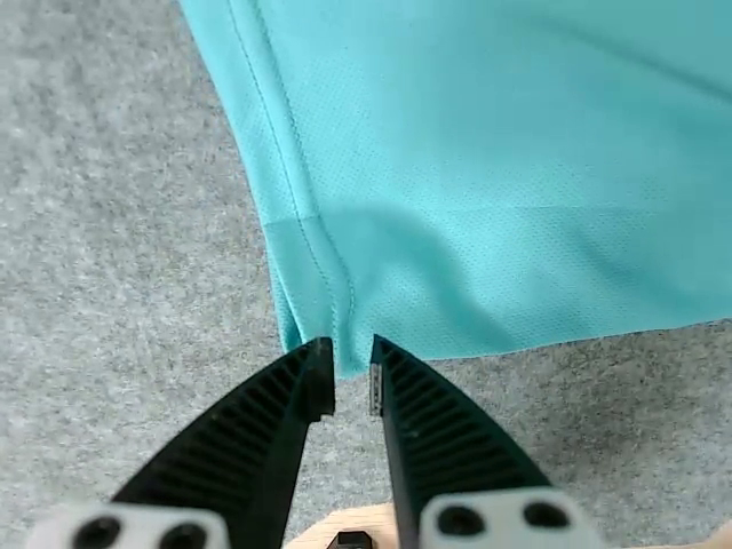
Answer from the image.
the shirt seen at (482,206) z-depth	0.181 m
point (267,34) camera distance	0.159 m
distance point (267,34) to the shirt seen at (482,206)	0.090 m
point (703,453) depth beyond point (143,164)	0.061 m
straight-line distance point (703,453) to point (639,72)	0.180 m
